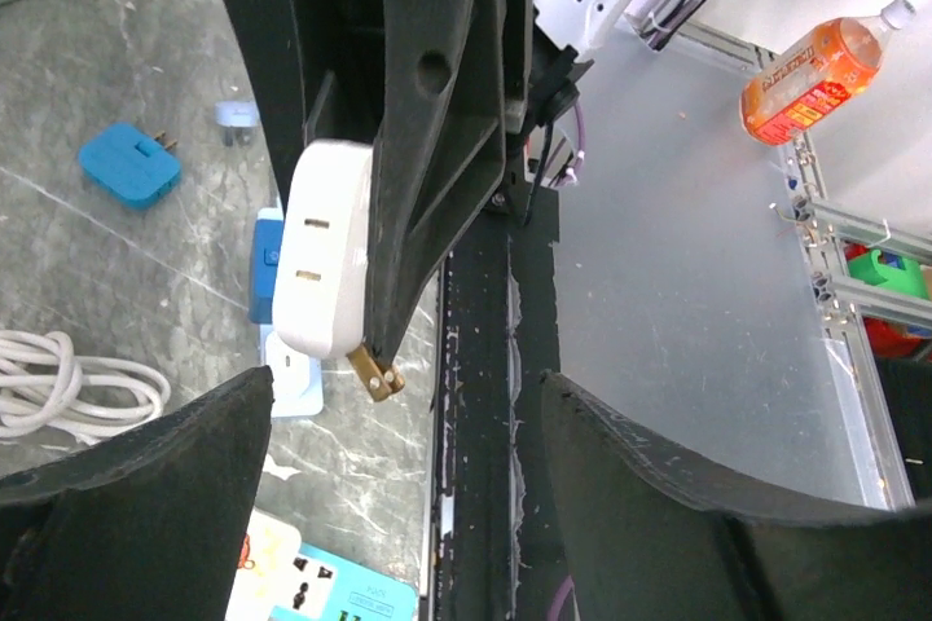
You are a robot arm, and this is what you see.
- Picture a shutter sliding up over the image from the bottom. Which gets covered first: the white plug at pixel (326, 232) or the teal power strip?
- The teal power strip.
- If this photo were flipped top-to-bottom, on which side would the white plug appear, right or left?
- Left.
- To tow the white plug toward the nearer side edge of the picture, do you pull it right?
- No.
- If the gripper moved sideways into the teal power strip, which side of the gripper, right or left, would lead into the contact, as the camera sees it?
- Left.
